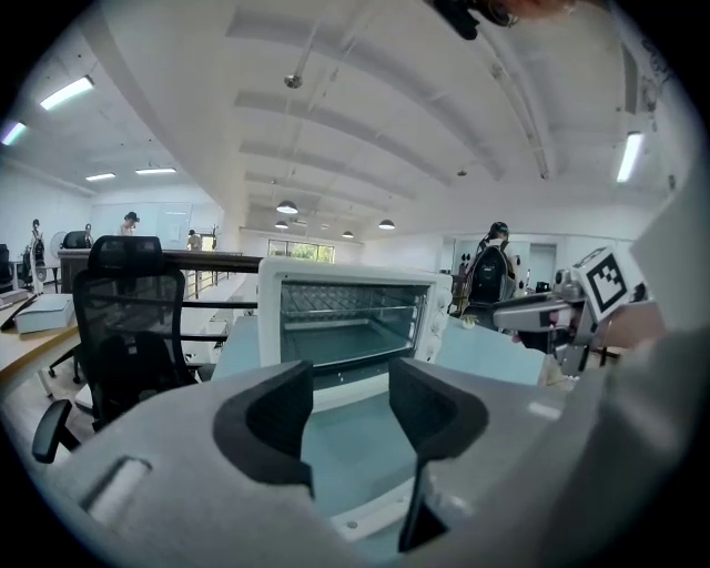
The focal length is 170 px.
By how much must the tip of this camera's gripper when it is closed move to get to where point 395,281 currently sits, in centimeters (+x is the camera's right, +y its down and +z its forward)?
(6.6, -5.4, 19.0)

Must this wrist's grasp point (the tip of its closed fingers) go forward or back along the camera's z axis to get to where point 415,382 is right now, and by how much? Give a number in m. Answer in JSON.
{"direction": "back", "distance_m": 0.040}

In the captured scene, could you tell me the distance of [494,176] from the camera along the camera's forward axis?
3.01 m

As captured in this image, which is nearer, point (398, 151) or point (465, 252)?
point (398, 151)

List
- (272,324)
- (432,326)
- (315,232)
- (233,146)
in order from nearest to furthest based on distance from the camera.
(272,324) → (432,326) → (233,146) → (315,232)

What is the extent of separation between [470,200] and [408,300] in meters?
5.18

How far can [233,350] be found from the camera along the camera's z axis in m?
0.40

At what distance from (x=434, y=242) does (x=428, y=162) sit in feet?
7.99

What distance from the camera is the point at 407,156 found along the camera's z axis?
10.821 feet

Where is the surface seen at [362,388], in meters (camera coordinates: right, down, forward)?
(0.015, 0.219, 0.307)

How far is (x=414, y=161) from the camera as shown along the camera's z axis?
3.40 m

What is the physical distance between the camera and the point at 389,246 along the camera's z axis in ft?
18.75

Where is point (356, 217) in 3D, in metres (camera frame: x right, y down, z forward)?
(0.062, -2.422, 6.158)

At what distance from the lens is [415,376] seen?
0.232 feet

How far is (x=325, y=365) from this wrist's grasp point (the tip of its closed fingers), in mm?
251

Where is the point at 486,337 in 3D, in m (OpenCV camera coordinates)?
(0.635, 0.274, 0.667)

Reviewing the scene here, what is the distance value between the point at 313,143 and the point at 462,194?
4138mm

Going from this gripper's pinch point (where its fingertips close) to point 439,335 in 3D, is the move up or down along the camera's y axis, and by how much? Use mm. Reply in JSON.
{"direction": "down", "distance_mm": 89}

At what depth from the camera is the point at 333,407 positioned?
0.27 m

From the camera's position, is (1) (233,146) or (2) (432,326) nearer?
(2) (432,326)

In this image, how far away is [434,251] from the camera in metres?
5.03

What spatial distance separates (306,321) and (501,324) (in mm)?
456

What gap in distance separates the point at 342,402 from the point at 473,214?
5341mm

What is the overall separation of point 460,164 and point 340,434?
4.99 m

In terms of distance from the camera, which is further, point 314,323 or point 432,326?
point 314,323

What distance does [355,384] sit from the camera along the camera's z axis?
0.31m

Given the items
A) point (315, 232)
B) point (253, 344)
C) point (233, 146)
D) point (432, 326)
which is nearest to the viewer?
point (432, 326)
